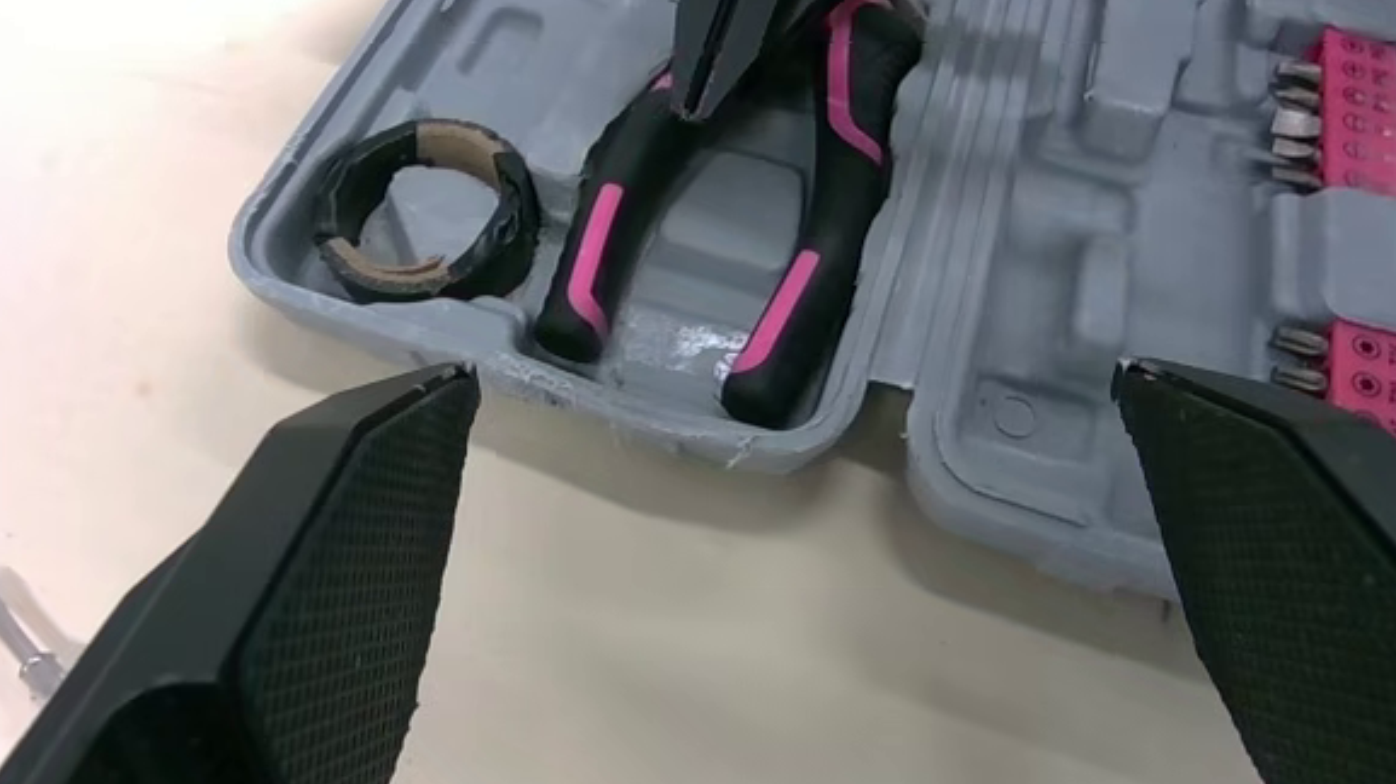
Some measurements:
### Viewed upside down, would the black tape roll at x=494, y=264 look lower in the photo than the pliers at x=864, y=52?
no

### If the pliers at x=864, y=52 is to end up where the black tape roll at x=494, y=264 is now, must it go left or right in the camera view?
left

### Sweeping your eyes left to right across the picture, which one do you see second, the pliers at x=864, y=52 or the black tape roll at x=494, y=264?
the pliers

